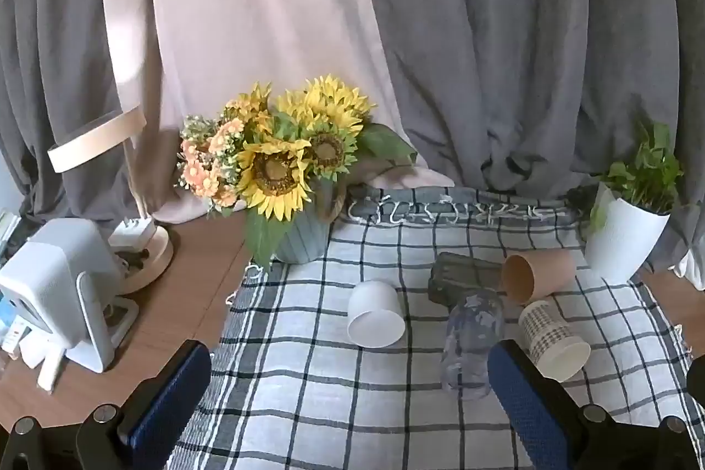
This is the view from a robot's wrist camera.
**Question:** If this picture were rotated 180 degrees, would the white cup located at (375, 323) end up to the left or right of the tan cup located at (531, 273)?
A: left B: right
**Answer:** B: right

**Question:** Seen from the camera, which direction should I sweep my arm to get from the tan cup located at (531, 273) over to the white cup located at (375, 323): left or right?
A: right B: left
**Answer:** B: left

